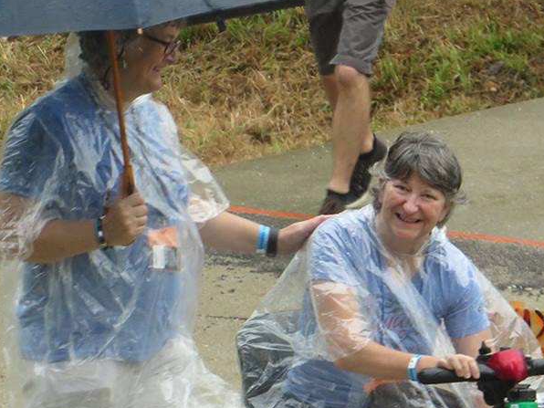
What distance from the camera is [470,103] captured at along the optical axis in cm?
1771

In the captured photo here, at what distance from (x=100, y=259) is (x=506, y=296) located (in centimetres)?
469

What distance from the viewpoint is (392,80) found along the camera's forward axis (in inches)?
722

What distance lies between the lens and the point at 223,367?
9.69 meters

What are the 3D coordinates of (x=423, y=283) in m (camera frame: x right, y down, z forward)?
(0.35, 0.18, 6.36)

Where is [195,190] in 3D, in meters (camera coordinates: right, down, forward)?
(-0.19, -0.03, 6.72)

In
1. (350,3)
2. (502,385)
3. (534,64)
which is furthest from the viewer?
(534,64)

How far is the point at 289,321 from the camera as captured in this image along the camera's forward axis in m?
6.71

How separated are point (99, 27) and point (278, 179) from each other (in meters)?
8.87

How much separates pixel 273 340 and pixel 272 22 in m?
13.4

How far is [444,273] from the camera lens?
636 centimetres

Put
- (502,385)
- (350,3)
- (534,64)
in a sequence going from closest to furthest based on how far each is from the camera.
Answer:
(502,385), (350,3), (534,64)

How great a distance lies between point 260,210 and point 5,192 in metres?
6.96

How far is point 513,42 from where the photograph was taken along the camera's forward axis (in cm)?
1920

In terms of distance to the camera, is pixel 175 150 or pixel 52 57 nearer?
pixel 175 150

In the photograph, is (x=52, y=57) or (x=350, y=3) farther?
(x=52, y=57)

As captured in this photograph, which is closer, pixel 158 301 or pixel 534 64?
pixel 158 301

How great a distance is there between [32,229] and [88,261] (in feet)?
0.66

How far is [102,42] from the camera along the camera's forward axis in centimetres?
601

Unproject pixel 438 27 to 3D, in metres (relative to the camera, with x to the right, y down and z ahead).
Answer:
(1.19, -1.26, 19.61)

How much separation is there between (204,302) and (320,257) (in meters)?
4.62

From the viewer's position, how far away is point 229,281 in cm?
1139

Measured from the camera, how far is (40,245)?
5924mm
